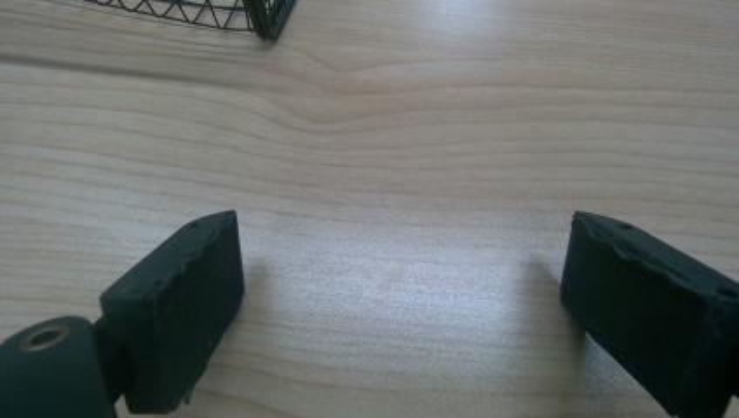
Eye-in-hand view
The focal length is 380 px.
[request] Tell me the depth offset from pixel <408, 396> to pixel <145, 20>. In mm, please.
[reply] The extra depth of pixel <145, 20> over pixel <408, 396> is 64 millimetres.
[request] I need to know which of pixel <685, 371> and pixel <363, 107> is farther from the camera.
[reply] Seen from the camera, of pixel <685, 371> and pixel <363, 107> the further one is pixel <363, 107>.
[request] Pixel <602, 283> is how far from the camera? In mm, please.
[reply] Pixel <602, 283> lies at roughly 76 millimetres from the camera.
[request] Could you estimate how far pixel <720, 173> is from the camera? In mm, please.
[reply] The picture puts pixel <720, 173> at a depth of 120 millimetres.
[request] Can you measure pixel <602, 283> to pixel <720, 173>? In mm, please.
[reply] Between pixel <602, 283> and pixel <720, 173>, the distance is 83 millimetres.
[request] I'd like the distance from the camera to pixel <265, 274>. In mm, please.
[reply] From the lens, pixel <265, 274> is about 107 millimetres away.
